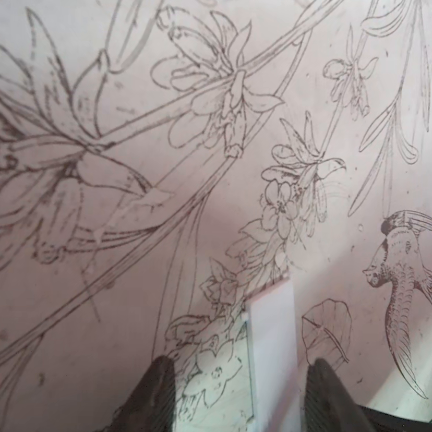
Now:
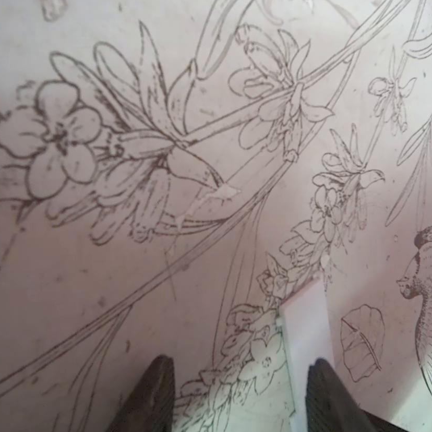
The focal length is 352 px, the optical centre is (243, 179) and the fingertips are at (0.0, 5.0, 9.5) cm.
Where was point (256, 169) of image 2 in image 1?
[192, 169]
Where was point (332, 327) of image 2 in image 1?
[296, 325]
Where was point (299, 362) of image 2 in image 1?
[263, 366]
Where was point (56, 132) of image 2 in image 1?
out of view
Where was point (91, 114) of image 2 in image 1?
out of view
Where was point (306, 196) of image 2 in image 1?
[254, 193]
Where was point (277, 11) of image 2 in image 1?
out of view
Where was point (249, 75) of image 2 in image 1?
[176, 64]
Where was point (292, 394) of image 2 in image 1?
[252, 400]
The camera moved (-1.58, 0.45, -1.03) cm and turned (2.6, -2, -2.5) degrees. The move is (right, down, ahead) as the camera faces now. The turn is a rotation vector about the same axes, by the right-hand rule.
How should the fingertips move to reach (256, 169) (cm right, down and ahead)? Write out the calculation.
Same point in image 1: (192, 169)
Lens distortion: small
Corrected for the turn = (192, 169) rotated by (-2.6, 2, 2.5) degrees = (205, 183)
Shift in x = 205 − 256 = -51 px
Pixels from centre = 205 − 243 = -38 px
Depth = (focal length × move right − pixels from centre × move ahead) / shift = (352 × (-1.58) − (-38) × (-1.03)) / (-51) = (-556.16 − 39.14) / (-51) = -595.3 / (-51) = 11.7 cm
Right of the camera = (x − centre x) × depth / focal length = (256 − 243) × 11.7 / 352 = 0.4 cm
Down from the camera = (y − centre y) × depth / focal length = (169 − 179) × 11.7 / 352 = -0.3 cm
Offset = (right, down, depth) − fingertips = (0.4, -0.3, 11.7) − (0.0, 5.0, 9.5) = (0.4, -5.3, 2.2) cm
Between the fingers? no
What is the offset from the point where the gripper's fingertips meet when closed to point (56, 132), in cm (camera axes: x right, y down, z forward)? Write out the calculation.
Same point in image 1: out of view, so can't triangulate
Estimated depth ≈ 7.7 cm
Right of the camera = (x − centre x) × depth / focal length = (56 − 243) × 7.7 / 352 = -4.1 cm
Down from the camera = (y − centre y) × depth / focal length = (132 − 179) × 7.7 / 352 = -1.0 cm
Offset = (right, down, depth) − fingertips = (-4.1, -1.0, 7.7) − (0.0, 5.0, 9.5) = (-4.1, -6.0, -1.8) cm
Between the fingers? no
